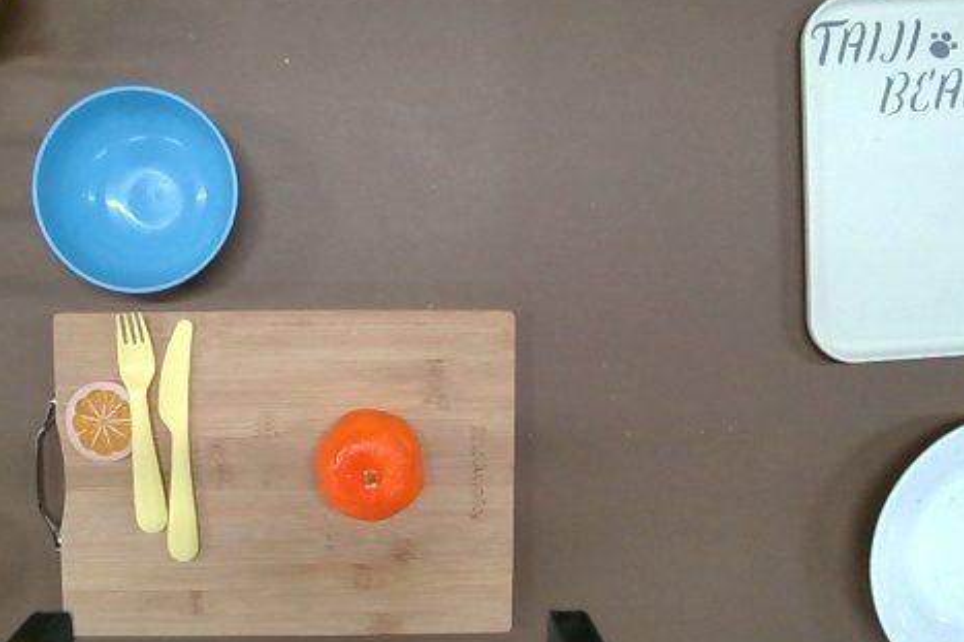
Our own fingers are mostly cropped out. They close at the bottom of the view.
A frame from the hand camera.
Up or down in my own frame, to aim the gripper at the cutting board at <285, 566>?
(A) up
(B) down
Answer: (B)
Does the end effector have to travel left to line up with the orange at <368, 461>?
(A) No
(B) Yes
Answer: (A)
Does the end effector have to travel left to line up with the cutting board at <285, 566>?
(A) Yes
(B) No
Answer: (A)
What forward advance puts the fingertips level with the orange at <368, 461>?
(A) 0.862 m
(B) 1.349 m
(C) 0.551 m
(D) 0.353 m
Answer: (D)
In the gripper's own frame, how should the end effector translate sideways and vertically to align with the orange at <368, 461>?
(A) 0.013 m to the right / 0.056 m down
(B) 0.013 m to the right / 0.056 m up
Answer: (A)
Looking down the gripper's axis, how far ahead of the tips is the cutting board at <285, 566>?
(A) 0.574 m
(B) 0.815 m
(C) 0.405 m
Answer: (C)
